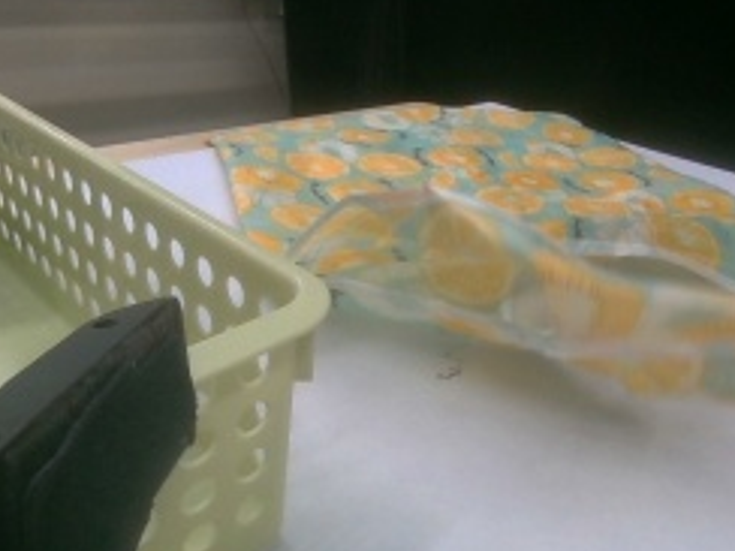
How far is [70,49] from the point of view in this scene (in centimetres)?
143.1

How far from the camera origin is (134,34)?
1.496 meters

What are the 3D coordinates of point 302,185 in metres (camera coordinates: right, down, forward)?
(-0.040, -0.058, 0.426)

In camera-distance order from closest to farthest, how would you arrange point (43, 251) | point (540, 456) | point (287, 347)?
point (287, 347) < point (540, 456) < point (43, 251)

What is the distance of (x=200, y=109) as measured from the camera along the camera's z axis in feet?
5.525

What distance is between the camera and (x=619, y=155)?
54.4 centimetres

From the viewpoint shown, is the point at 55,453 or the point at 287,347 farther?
the point at 287,347

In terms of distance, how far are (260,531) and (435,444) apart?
0.071 m

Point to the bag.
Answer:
(513, 206)

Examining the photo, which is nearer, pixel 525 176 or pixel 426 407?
pixel 426 407

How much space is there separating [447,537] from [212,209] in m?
0.264

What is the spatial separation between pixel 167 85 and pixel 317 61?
0.382 meters

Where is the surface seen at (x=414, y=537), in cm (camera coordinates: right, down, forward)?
(1.4, 7.8, 19.3)

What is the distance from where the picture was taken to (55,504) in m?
0.064

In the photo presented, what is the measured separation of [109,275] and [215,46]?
152.4 cm

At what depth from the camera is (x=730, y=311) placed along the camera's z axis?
0.215 metres

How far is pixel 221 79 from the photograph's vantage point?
1.683m

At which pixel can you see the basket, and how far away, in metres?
[239, 296], 0.187 metres

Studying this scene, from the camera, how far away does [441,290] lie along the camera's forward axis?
26.1 centimetres
